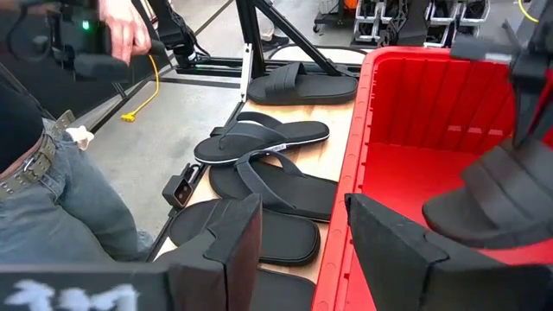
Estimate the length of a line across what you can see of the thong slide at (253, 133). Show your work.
Physical span ≈ 25.2 cm
Opposite edges: (195, 148), (307, 121)
Span in pixels = √((307 − 195)² + (148 − 121)²) = 115 px
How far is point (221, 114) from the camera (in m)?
2.095
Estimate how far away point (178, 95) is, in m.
2.357
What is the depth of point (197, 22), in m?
3.213
